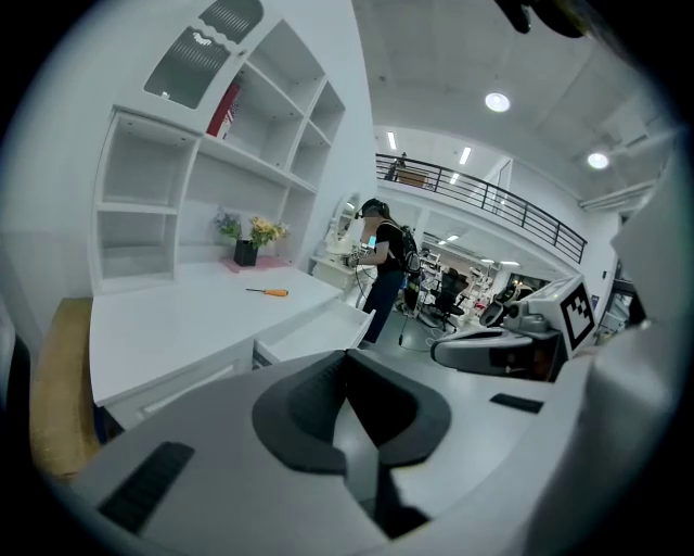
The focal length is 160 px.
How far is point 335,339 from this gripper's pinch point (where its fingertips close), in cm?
65.2

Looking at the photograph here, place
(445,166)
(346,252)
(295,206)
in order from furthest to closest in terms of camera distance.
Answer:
(445,166), (346,252), (295,206)

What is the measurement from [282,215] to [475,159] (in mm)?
5791

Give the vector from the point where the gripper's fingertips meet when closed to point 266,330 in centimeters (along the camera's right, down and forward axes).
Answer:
(-24.3, 11.5, 33.5)

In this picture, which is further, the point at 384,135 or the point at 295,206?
the point at 384,135

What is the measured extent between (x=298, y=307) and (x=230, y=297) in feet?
0.84

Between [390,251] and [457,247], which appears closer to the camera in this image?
[390,251]

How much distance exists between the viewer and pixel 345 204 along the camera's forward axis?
1.77 m

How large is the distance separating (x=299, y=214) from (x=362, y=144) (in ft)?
4.55

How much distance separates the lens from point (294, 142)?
2.124 feet

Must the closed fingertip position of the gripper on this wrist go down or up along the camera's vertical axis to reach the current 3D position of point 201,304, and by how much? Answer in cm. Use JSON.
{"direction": "down", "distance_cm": 4.1}

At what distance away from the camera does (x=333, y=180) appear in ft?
4.82

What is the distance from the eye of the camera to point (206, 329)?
333 mm

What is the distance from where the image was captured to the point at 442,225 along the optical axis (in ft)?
14.20

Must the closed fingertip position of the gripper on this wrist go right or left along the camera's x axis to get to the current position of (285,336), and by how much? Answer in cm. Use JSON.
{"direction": "left", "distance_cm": 24.3}

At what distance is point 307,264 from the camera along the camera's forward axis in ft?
5.42

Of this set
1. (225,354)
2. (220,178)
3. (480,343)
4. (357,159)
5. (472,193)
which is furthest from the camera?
(472,193)

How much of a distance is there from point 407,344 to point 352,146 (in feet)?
8.28

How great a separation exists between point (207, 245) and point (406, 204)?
15.036ft

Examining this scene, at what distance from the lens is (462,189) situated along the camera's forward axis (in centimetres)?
367.7

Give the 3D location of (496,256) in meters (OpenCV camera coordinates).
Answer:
(4.533, -0.523, 3.890)

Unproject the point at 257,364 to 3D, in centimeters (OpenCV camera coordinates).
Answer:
(-28.0, 28.8, 44.7)

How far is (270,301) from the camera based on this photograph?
58.9 cm

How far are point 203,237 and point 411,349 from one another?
7.859 feet

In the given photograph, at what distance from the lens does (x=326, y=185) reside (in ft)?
4.61

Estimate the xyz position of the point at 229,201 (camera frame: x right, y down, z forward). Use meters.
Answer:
(-0.611, -0.383, 0.715)

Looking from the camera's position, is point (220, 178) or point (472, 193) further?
point (472, 193)
